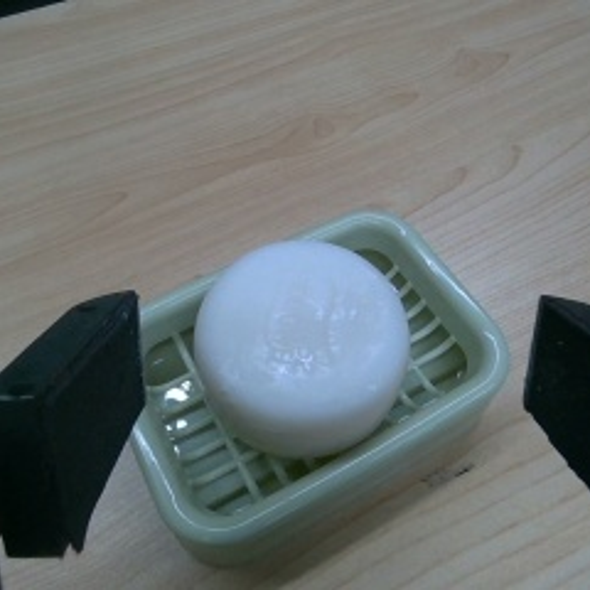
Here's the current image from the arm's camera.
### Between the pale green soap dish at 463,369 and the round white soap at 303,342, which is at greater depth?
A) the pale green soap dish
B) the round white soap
A

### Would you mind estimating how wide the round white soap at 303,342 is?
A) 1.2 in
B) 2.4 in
B

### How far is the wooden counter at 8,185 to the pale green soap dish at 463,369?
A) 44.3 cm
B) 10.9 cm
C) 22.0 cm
C

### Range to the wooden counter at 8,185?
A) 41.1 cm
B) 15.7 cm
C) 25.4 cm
C

